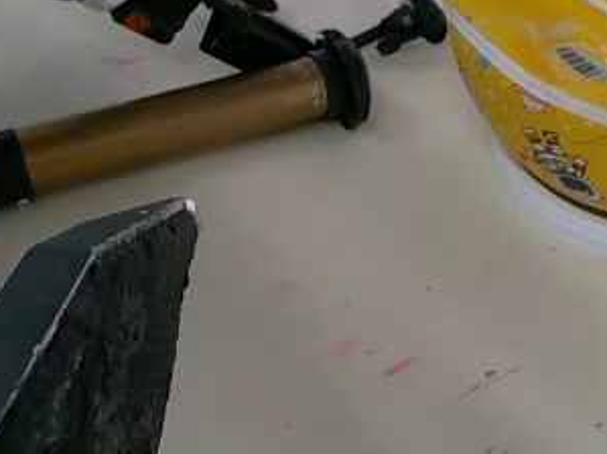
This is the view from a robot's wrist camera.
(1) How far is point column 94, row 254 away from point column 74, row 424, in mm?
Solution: Somewhere around 15 mm.
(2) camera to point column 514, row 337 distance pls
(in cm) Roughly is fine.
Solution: Around 28 cm.
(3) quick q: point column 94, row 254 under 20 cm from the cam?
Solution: yes
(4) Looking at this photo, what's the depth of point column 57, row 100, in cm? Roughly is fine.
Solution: Roughly 38 cm.
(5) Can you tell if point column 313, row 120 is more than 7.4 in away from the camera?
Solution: yes
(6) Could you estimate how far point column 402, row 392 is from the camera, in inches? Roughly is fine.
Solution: 10 in, roughly.
